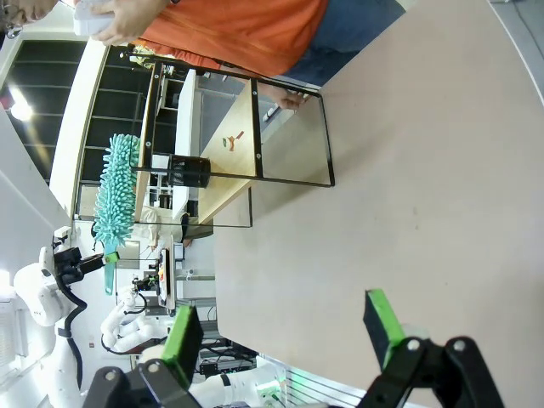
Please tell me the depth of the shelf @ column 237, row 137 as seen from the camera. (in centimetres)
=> 57.0 centimetres
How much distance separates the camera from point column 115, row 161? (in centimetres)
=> 69.2 centimetres
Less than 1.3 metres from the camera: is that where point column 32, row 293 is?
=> yes
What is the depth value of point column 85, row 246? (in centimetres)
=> 503.5 centimetres
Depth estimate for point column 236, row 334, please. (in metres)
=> 0.998 metres
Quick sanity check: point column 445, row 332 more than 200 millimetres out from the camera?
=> yes
